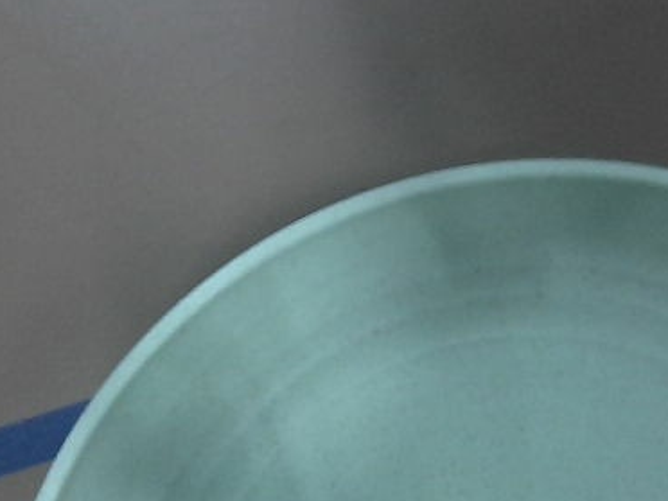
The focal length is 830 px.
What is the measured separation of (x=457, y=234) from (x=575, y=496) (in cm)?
5.8

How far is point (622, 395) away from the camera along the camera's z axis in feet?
0.532

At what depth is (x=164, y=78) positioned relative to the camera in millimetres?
182

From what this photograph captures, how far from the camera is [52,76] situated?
7.26 inches

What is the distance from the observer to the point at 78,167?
0.181 metres

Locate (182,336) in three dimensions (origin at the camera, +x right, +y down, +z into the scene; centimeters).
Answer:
(-2.7, 1.6, 14.9)

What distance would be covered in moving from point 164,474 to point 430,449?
2.06 inches

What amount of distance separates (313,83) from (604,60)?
6.1 cm

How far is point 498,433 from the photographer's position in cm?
16.3

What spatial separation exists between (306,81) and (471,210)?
0.050 m

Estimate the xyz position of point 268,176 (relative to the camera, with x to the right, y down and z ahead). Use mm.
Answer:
(-14, -15, 178)

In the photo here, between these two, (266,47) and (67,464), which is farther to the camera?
(266,47)

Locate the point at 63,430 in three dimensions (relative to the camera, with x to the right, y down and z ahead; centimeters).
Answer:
(-5.7, 3.8, 17.4)

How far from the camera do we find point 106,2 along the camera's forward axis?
0.186 meters

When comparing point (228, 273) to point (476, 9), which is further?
point (476, 9)

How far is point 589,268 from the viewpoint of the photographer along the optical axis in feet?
0.524

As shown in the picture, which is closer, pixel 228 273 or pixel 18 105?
pixel 228 273

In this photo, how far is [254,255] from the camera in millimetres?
149

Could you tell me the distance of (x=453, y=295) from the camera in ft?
0.537

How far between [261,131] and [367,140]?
0.89 inches

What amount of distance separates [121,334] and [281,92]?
61 mm
